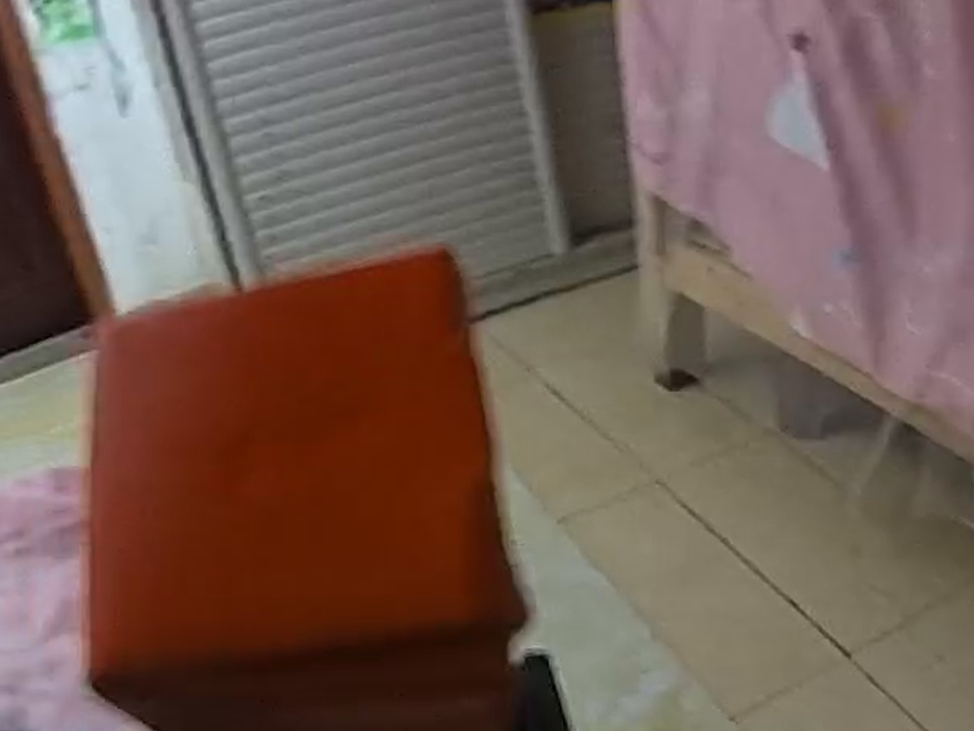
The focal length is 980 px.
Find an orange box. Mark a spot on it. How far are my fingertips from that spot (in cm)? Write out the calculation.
Where the fingertips would meet: at (408, 722), depth ≈ 12.9 cm
Orange box: at (299, 549), depth ≈ 6.0 cm
Forward = object depth - fingertip depth = 6.0 - 12.9 = -6.9 cm
Right of the fingertips ≈ -0.7 cm
Down from the fingertips ≈ -3.1 cm
Straight-line distance = √(forward² + right² + down²) = √((-6.9)² + (-0.7)² + (-3.1)²) = 7.6 cm
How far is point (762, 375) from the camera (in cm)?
168.5
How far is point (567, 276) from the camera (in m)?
2.288
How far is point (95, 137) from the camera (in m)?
2.389
